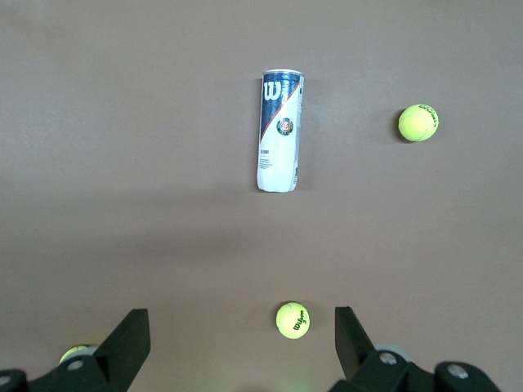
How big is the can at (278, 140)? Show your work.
Actual size ≈ 20.8 cm
Edge pixels: (275, 191), (283, 69)
Size in the image = √((283 - 275)² + (191 - 69)²) = 122 px
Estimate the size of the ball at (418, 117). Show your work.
Actual size ≈ 6.4 cm
Edge pixels: (418, 104), (418, 140)
Size in the image = 140 - 104 = 36 px
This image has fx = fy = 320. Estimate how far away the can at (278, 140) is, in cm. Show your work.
Depth = focal length × actual size / size in the image = 320 × 20.8 / 122 = 54.6 cm
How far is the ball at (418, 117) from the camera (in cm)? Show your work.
Depth = focal length × actual size / size in the image = 320 × 6.4 / 36 = 56.9 cm
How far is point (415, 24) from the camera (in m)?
0.58
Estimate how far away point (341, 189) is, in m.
0.63
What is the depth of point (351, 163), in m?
0.63
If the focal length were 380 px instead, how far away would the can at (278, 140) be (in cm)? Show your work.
Depth = focal length × actual size / size in the image = 380 × 20.8 / 122 = 64.8 cm
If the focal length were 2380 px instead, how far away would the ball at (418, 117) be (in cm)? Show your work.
Depth = focal length × actual size / size in the image = 2380 × 6.4 / 36 = 423.1 cm
